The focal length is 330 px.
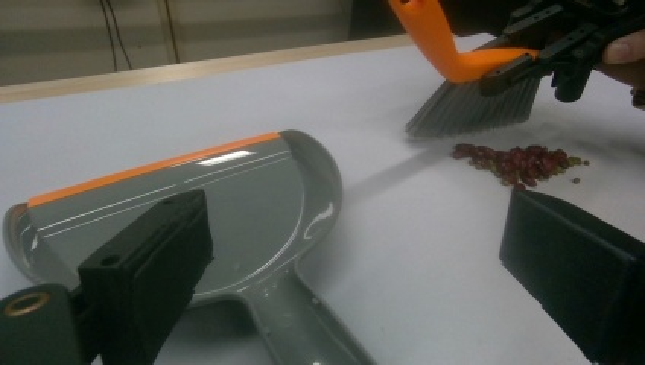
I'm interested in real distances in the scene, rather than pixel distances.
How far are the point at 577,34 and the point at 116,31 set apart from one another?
1.340m

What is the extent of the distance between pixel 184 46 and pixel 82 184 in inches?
51.66

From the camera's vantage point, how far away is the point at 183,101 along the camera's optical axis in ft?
1.062

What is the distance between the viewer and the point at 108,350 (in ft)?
0.192

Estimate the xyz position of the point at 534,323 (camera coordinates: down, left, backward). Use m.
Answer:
(0.076, -0.115, -0.175)

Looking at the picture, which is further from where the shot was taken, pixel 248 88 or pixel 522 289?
pixel 248 88

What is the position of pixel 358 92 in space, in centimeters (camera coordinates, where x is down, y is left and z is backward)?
(-10.3, -4.3, -37.8)

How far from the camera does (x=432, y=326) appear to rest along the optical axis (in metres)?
0.168

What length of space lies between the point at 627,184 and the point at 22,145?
495mm

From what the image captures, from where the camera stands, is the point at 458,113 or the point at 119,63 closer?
the point at 458,113

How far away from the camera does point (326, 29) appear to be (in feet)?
5.241

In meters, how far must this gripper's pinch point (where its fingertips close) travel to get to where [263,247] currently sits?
0.100

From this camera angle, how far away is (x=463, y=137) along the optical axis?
318 mm

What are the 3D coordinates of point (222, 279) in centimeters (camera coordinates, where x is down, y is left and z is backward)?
(5.2, 5.2, -17.6)

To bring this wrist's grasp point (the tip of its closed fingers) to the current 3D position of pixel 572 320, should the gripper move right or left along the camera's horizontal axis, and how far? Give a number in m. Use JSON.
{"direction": "right", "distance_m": 0.043}

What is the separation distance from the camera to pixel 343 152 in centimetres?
28.1

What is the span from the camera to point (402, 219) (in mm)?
226

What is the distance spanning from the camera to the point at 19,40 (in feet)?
3.317

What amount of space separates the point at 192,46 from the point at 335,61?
3.709 feet

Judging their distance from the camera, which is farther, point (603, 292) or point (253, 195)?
point (253, 195)

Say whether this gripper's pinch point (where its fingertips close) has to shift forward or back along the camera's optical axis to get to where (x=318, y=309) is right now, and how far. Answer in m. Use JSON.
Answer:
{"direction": "forward", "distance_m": 0.022}

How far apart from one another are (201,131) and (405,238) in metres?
0.191

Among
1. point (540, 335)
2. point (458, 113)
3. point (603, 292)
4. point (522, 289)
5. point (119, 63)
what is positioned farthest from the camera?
point (119, 63)

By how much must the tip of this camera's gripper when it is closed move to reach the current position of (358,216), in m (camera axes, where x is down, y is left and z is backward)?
(0.017, -0.015, -0.112)

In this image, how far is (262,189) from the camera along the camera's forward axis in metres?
0.233

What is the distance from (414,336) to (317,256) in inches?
2.66

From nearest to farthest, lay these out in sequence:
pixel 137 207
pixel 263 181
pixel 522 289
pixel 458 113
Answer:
pixel 522 289 → pixel 137 207 → pixel 263 181 → pixel 458 113
